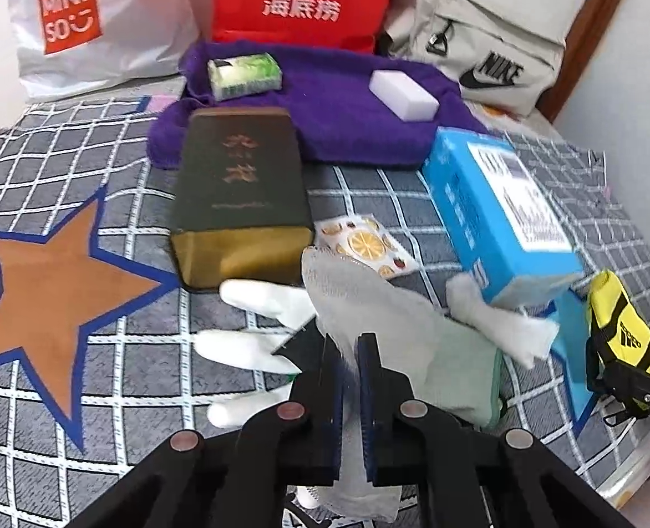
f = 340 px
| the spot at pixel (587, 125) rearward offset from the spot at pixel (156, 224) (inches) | 12.8 |
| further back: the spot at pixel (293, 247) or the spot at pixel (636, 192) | spot at pixel (636, 192) |
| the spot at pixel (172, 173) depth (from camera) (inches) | 10.2 |
